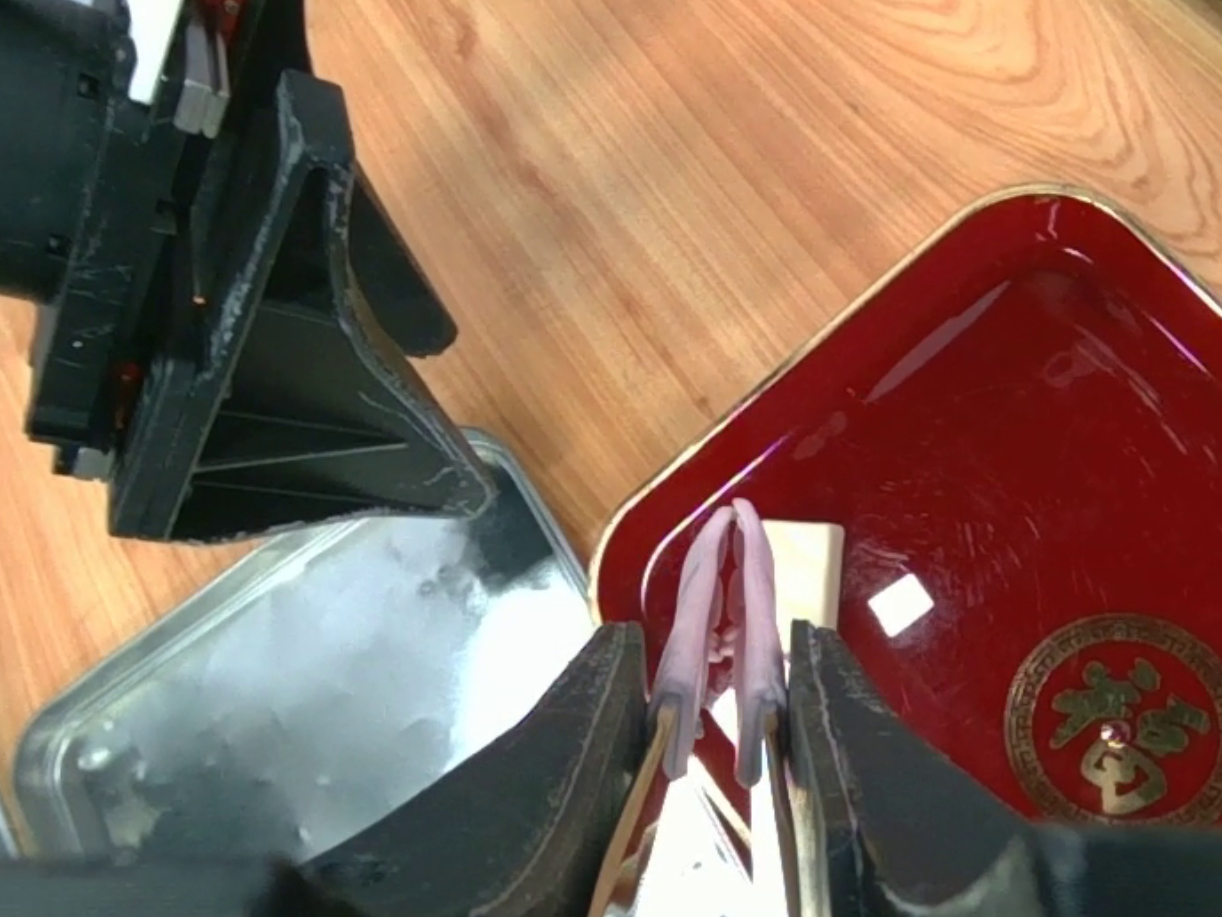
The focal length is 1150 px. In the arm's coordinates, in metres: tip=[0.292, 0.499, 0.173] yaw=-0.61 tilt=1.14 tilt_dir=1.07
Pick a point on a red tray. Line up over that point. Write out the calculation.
Red tray: at (1176, 621)
Spot straight below the gripper: (852, 730)
Gap right in the picture ≈ 0.079 m
Gap up in the picture ≈ 0.023 m
Picture right, in the arm's axes = (cos(yaw), sin(yaw)) = (cos(-0.61), sin(-0.61)) = (0.820, -0.573)
Picture up, in the arm's axes = (-sin(yaw), cos(yaw)) = (0.573, 0.820)
Move = gap right × picture right + gap up × picture up = 0.079 × (0.820, -0.573) + 0.023 × (0.573, 0.820) = (0.078, -0.026) m
Goal = tip + move = (0.292, 0.499) + (0.078, -0.026) = (0.370, 0.473) m
Distance to move = √(0.078² + (-0.026)²) = 0.082 m
Already lined up (within 0.02 m)? 0.082 ≥ 0.02, so no
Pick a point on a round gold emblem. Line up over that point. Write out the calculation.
Round gold emblem: at (1128, 724)
Spot straight below the gripper: (852, 730)
Gap right in the picture ≈ 0.066 m
Gap up in the picture ≈ 0.000 m
Picture right, in the arm's axes = (cos(yaw), sin(yaw)) = (cos(-0.61), sin(-0.61)) = (0.820, -0.573)
Picture up, in the arm's axes = (-sin(yaw), cos(yaw)) = (0.573, 0.820)
Move = gap right × picture right + gap up × picture up = 0.066 × (0.820, -0.573) + 0.000 × (0.573, 0.820) = (0.054, -0.038) m
Goal = tip + move = (0.292, 0.499) + (0.054, -0.038) = (0.346, 0.461) m
Distance to move = √(0.054² + (-0.038)²) = 0.066 m
Already lined up (within 0.02 m)? 0.066 ≥ 0.02, so no
